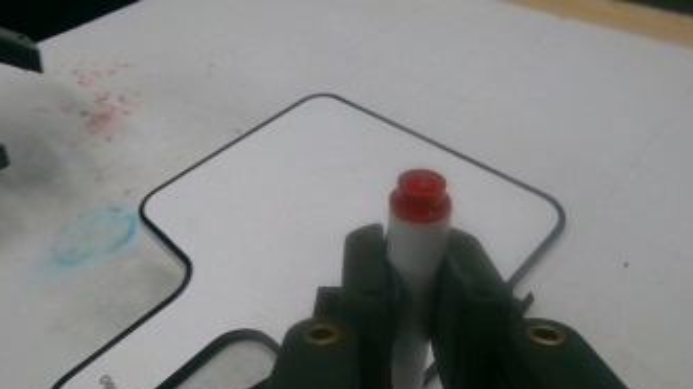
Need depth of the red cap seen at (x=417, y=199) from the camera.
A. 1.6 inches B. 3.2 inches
B
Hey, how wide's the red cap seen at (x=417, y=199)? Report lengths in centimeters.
1.1 centimeters
